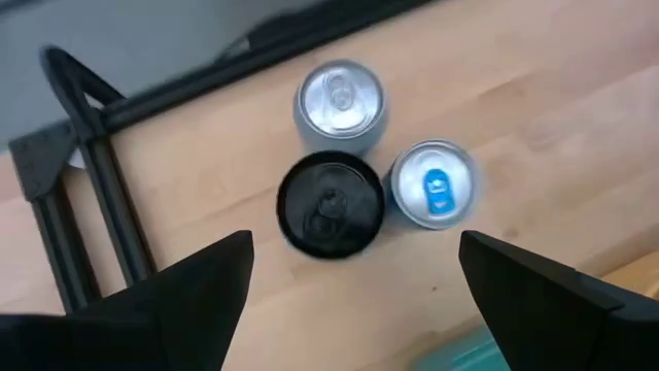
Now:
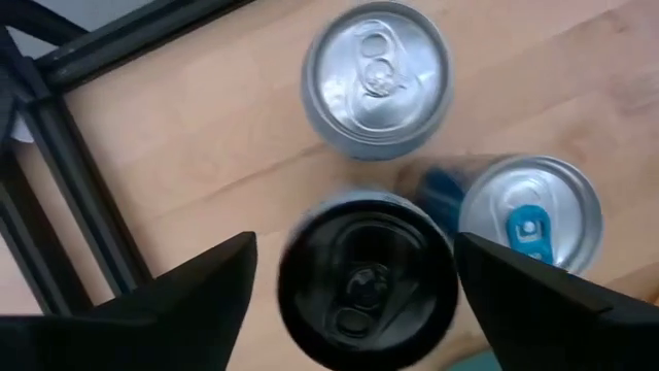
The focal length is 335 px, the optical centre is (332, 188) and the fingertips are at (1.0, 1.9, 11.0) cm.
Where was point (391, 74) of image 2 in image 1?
[349, 97]
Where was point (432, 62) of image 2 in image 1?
[374, 93]
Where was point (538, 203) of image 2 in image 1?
[441, 167]
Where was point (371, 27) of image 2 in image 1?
[336, 71]
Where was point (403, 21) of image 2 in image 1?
[355, 70]
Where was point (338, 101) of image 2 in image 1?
[317, 114]
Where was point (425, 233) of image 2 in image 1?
[364, 176]
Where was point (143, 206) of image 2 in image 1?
[161, 221]
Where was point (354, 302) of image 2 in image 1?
[322, 213]
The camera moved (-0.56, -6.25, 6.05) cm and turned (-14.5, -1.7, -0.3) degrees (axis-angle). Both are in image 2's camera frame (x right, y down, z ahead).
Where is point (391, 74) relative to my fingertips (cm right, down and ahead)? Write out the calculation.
In image 1: (349, 97)
Lens distortion: small
Corrected for the turn = (349, 97) rotated by (14.5, 1.7, 0.3) degrees = (362, -3)
Disparity in y = -3 - 74 = -77 px
Pixels from centre = -3 - 188 = -191 px
Depth = (focal length * move down - pixels from centre * move ahead) / disparity = (335 * (-6.25) - (-191) * 6.05) / (-77) = (-2093.75 - (-1155.55)) / (-77) = -938.2 / (-77) = 12.2 cm
Right of the camera = (x - centre x) * depth / focal length = (391 - 332) * 12.2 / 335 = 2.1 cm
Down from the camera = (y - centre y) * depth / focal length = (74 - 188) * 12.2 / 335 = -4.2 cm
From the fingertips = (right, down, depth) - fingertips = (2.1, -4.2, 12.2) - (1.0, 1.9, 11.0) = (1.1, -6.1, 1.2) cm
Between the fingers? no
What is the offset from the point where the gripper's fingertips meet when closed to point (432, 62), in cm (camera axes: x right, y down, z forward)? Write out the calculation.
In image 1: (374, 93)
Lens distortion: small
Corrected for the turn = (374, 93) rotated by (14.5, 1.7, 0.3) degrees = (390, -8)
Disparity in y = -8 - 62 = -70 px
Pixels from centre = -8 - 188 = -196 px
Depth = (focal length * move down - pixels from centre * move ahead) / disparity = (335 * (-6.25) - (-196) * 6.05) / (-70) = (-2093.75 - (-1185.8)) / (-70) = -907.95 / (-70) = 13.0 cm
Right of the camera = (x - centre x) * depth / focal length = (432 - 332) * 13.0 / 335 = 3.9 cm
Down from the camera = (y - centre y) * depth / focal length = (62 - 188) * 13.0 / 335 = -4.9 cm
From the fingertips = (right, down, depth) - fingertips = (3.9, -4.9, 13.0) - (1.0, 1.9, 11.0) = (2.9, -6.8, 2.0) cm
Between the fingers? no
